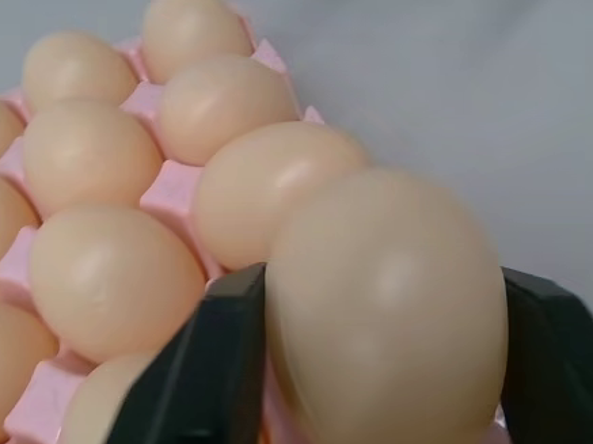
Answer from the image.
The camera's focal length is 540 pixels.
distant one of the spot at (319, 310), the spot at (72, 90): The spot at (72, 90)
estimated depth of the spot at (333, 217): 8.4 cm
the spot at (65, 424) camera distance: 10.5 cm
